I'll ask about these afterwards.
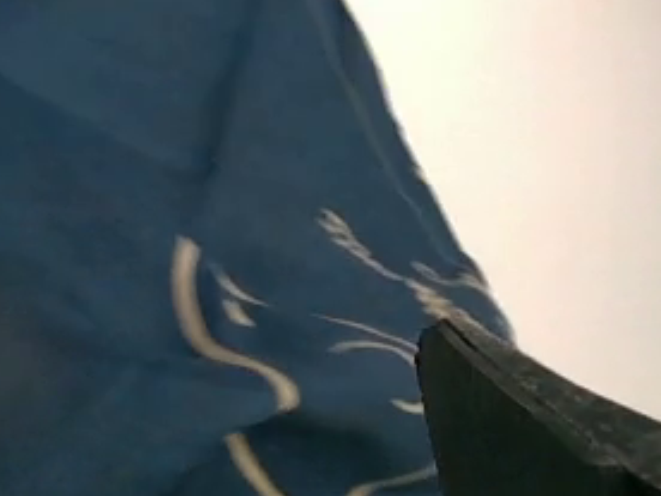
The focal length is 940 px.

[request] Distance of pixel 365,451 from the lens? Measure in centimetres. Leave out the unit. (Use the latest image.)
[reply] 37.4
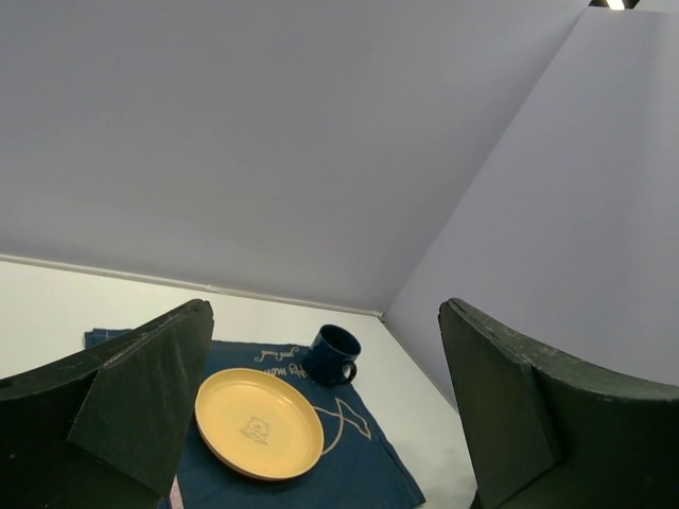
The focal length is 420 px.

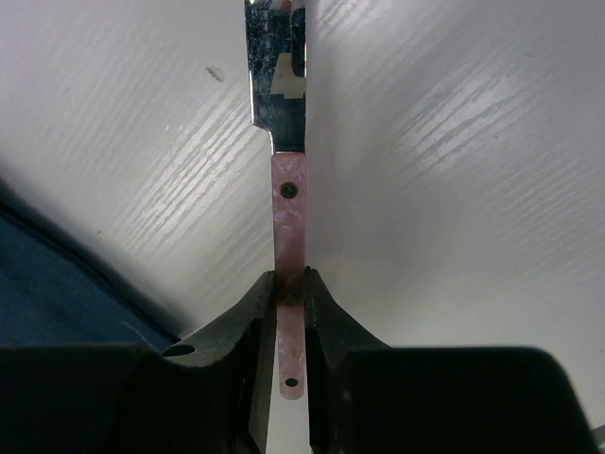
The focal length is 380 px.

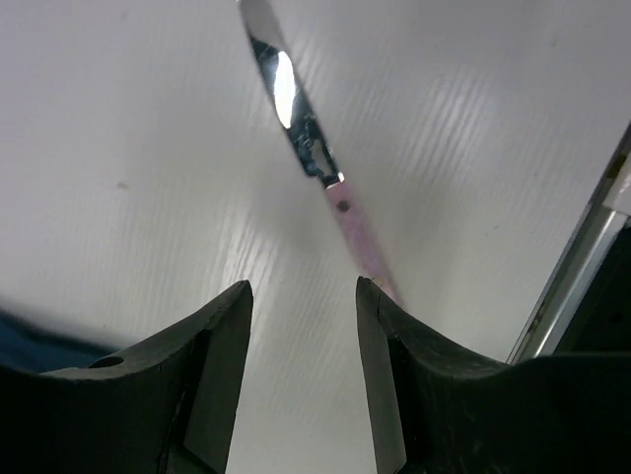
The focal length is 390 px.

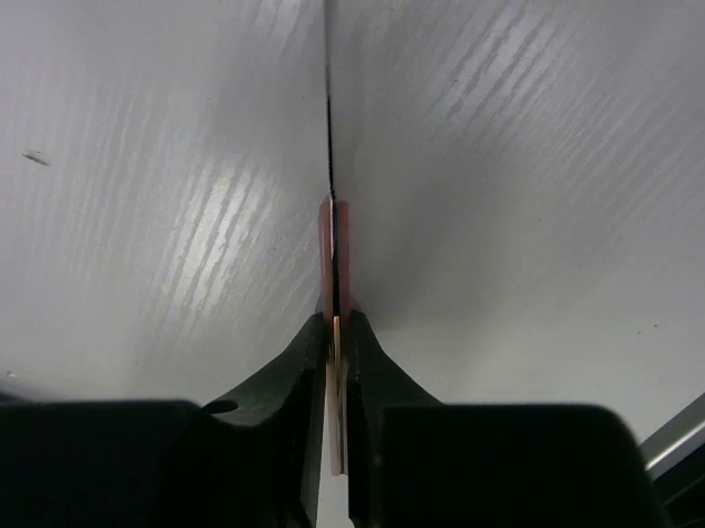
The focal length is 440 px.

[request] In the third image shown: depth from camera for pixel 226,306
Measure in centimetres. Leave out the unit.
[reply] 17.6
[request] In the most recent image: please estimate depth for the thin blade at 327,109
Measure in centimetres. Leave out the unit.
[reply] 11.7
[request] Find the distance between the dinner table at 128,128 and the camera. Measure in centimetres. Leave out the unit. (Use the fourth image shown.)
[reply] 20.3
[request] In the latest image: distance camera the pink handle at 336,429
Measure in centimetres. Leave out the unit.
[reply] 16.4
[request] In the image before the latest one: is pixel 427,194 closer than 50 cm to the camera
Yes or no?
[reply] yes
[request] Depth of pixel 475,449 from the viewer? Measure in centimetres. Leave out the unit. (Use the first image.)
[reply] 13.0
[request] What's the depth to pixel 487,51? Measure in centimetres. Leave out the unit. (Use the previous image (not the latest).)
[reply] 18.9
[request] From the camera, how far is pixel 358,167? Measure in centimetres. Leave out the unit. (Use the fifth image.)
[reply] 12.4
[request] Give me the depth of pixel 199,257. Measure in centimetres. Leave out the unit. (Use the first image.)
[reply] 35.4
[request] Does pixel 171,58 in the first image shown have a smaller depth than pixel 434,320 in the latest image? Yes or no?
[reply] no
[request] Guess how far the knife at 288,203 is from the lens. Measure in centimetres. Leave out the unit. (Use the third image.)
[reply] 13.0
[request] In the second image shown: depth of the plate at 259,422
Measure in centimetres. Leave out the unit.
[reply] 61.6
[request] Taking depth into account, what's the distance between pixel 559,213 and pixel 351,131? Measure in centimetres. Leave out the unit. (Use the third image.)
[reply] 8.7
